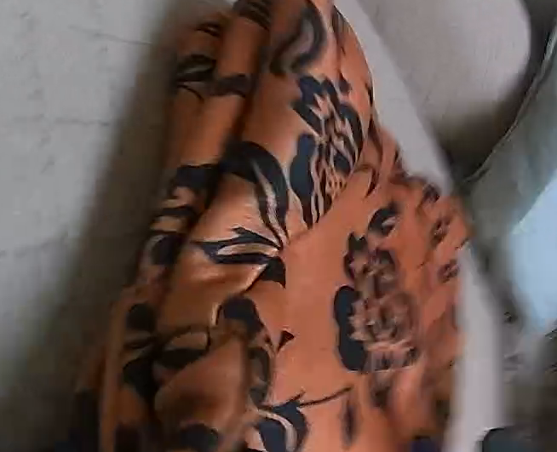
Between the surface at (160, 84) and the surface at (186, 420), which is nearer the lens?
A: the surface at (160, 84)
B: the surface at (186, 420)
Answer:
B
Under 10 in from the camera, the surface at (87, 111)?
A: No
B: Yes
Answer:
B
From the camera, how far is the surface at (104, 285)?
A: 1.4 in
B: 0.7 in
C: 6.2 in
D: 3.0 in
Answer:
C
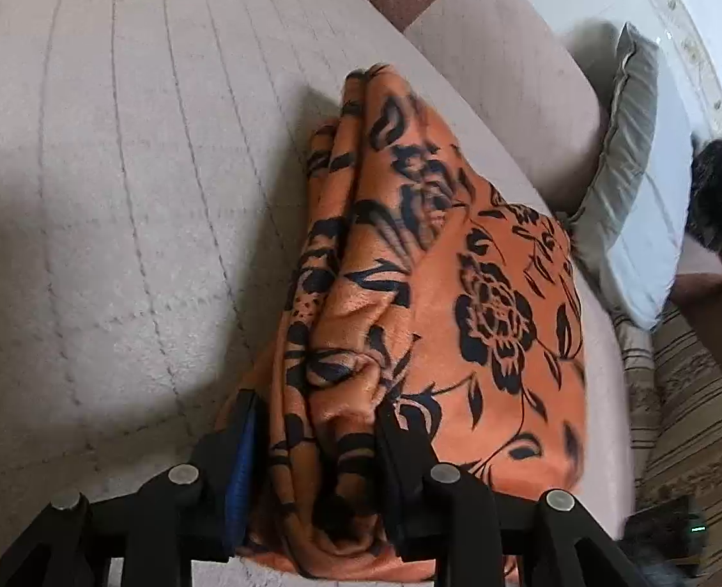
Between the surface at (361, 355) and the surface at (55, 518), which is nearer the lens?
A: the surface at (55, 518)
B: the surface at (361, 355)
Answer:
A
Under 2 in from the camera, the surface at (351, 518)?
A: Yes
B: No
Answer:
B
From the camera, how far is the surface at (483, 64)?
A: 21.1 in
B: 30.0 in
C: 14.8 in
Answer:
A
